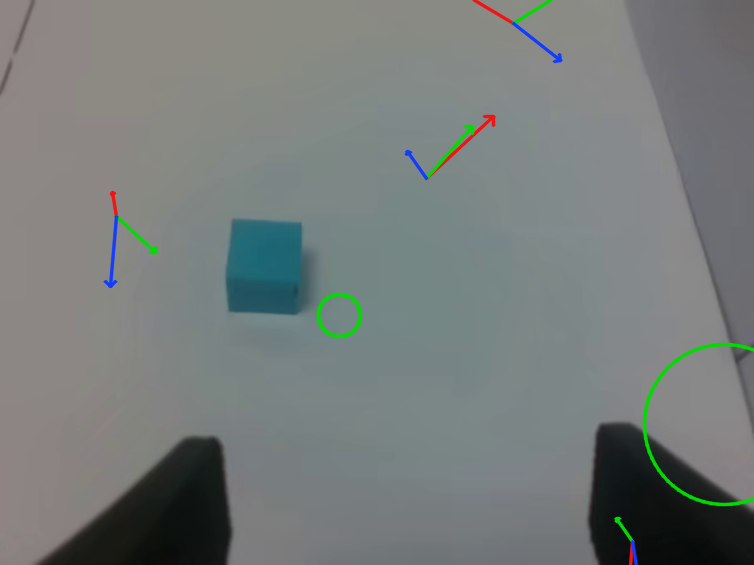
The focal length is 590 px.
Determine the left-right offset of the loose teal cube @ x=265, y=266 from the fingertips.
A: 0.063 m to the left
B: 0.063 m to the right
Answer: A
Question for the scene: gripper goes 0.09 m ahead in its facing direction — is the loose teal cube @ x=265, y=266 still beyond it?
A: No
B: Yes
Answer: B
